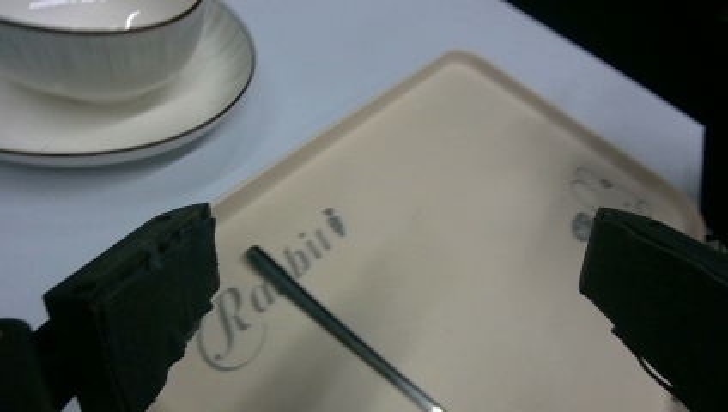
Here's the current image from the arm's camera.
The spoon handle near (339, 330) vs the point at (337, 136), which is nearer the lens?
the spoon handle near (339, 330)
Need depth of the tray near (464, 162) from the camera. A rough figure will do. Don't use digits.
twenty-eight centimetres
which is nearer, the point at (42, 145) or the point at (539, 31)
the point at (42, 145)
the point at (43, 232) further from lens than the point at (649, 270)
yes
